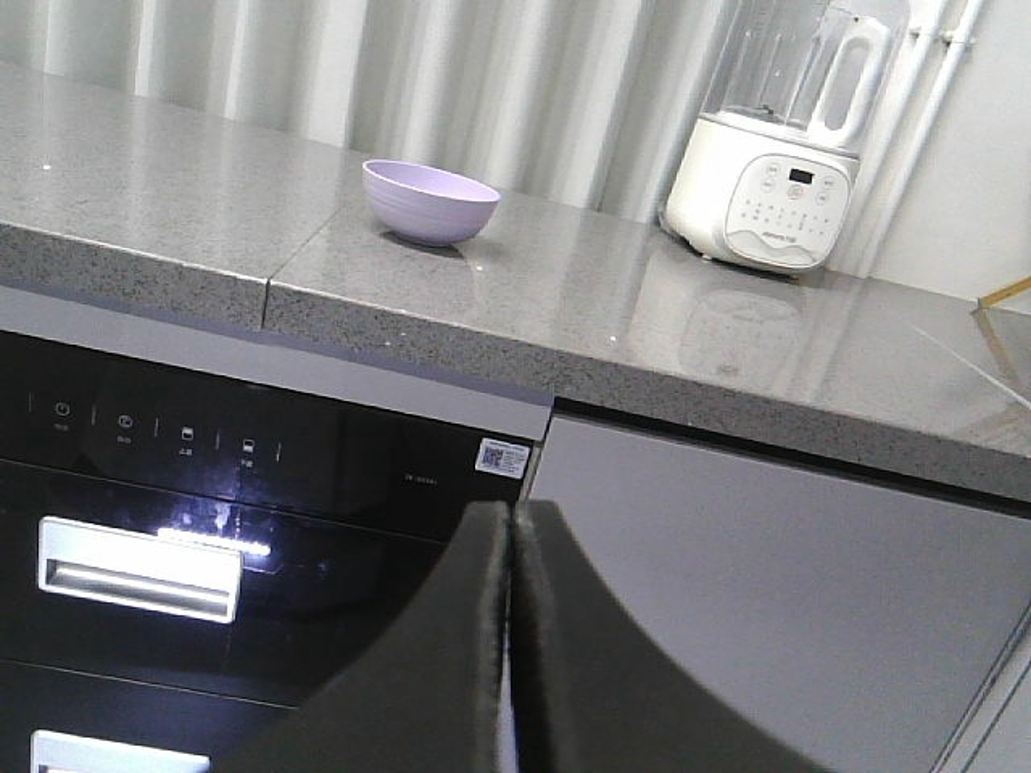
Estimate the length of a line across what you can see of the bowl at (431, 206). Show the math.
Physical size ≈ 11.7 cm
Edge pixels: (366, 190), (487, 220)
Apparent size = √((487 - 366)² + (220 - 190)²) = 125 px
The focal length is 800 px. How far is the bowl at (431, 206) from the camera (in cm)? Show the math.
Depth = focal length · physical size / apparent size = 800 · 11.7 / 125 = 74.9 cm
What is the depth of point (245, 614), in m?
0.720
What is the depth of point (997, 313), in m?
1.250
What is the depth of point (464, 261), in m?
0.770
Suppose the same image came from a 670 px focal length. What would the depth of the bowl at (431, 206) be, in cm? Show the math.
Depth = focal length · physical size / apparent size = 670 · 11.7 / 125 = 62.7 cm
